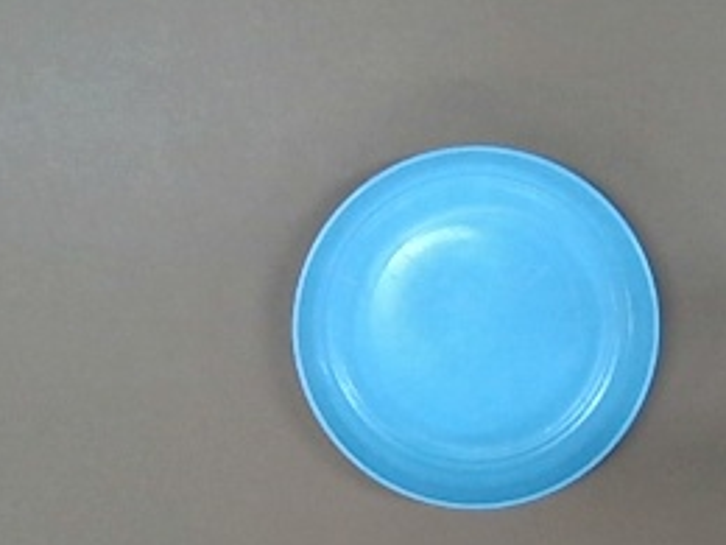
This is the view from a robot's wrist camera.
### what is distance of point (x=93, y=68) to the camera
The distance from the camera to point (x=93, y=68) comes out to 61.8 centimetres.

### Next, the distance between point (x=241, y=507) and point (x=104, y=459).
The real-world distance between point (x=241, y=507) and point (x=104, y=459) is approximately 8.4 centimetres.

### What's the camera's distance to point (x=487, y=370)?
From the viewpoint of this photo, point (x=487, y=370) is 60.8 centimetres away.

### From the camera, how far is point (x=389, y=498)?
The scene depth at point (x=389, y=498) is 62.5 centimetres.

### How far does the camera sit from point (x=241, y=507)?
The z-distance from the camera to point (x=241, y=507) is 63.2 centimetres.

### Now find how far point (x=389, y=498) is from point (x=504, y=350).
Measured in 3D, the distance from point (x=504, y=350) to point (x=389, y=498) is 11.0 centimetres.

